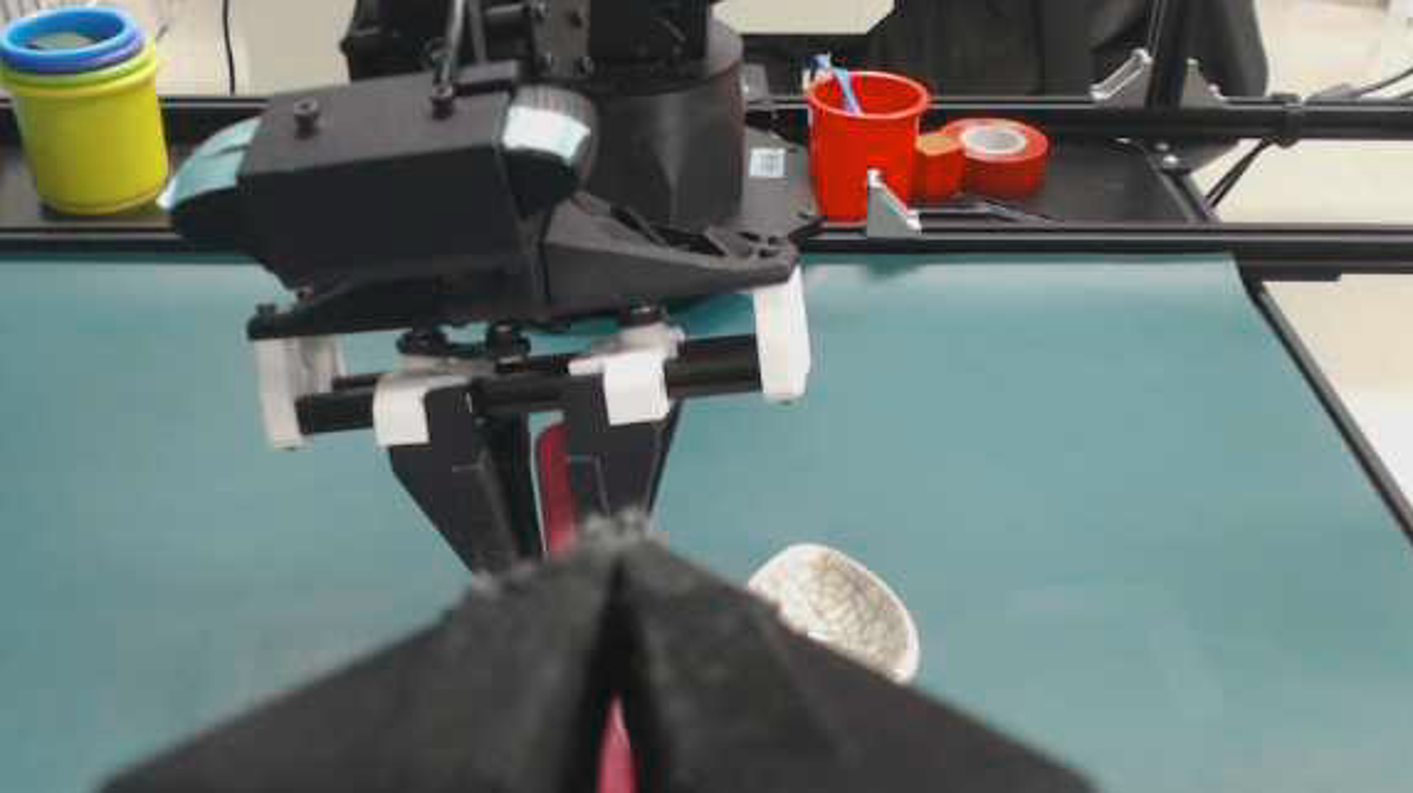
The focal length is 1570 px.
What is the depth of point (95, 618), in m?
0.59
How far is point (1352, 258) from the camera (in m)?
0.84
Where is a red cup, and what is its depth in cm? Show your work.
Location: (853, 146)
Edge pixels: (811, 146), (912, 146)
Size in pixels = 912 - 811 = 101 px
True size: about 5.5 cm
Distance = focal length * true size / size in pixels = 1570 * 5.5 / 101 = 85.5 cm
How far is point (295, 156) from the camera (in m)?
0.33
